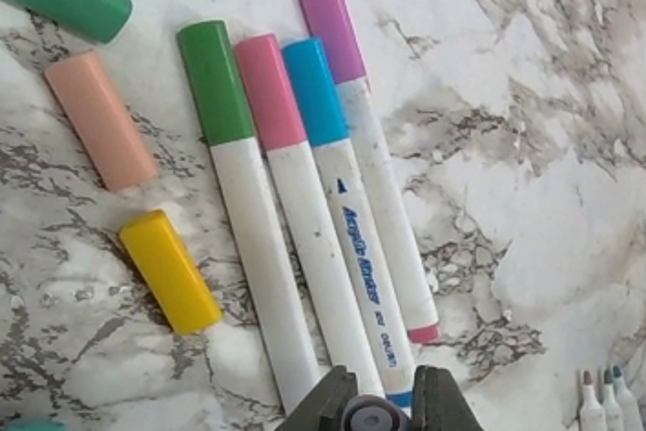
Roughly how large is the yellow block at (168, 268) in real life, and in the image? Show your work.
True span: about 3.1 cm
Edge pixels: (139, 218), (202, 327)
Apparent span = sqrt((202 - 139)^2 + (327 - 218)^2) = 126 px
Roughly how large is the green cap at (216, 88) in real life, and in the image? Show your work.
True span: about 2.9 cm
Edge pixels: (198, 24), (232, 140)
Apparent span = sqrt((232 - 198)^2 + (140 - 24)^2) = 121 px
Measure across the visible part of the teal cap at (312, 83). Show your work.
True span: about 3.0 cm
Edge pixels: (299, 41), (331, 142)
Apparent span = sqrt((331 - 299)^2 + (142 - 41)^2) = 106 px
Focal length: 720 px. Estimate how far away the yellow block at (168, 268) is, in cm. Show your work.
Distance from the camera = focal length * true span / apparent span = 720 * 3.1 / 126 = 17.7 cm
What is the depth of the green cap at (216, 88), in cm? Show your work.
Distance from the camera = focal length * true span / apparent span = 720 * 2.9 / 121 = 17.3 cm
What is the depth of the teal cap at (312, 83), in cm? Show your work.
Distance from the camera = focal length * true span / apparent span = 720 * 3.0 / 106 = 20.4 cm
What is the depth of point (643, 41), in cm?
42.9
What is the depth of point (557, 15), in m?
0.344
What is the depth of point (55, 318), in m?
0.160
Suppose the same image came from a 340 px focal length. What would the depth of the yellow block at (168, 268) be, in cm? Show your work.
Distance from the camera = focal length * true span / apparent span = 340 * 3.1 / 126 = 8.4 cm
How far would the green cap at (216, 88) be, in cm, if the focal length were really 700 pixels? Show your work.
Distance from the camera = focal length * true span / apparent span = 700 * 2.9 / 121 = 16.8 cm
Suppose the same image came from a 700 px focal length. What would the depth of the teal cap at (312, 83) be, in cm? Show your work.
Distance from the camera = focal length * true span / apparent span = 700 * 3.0 / 106 = 19.8 cm
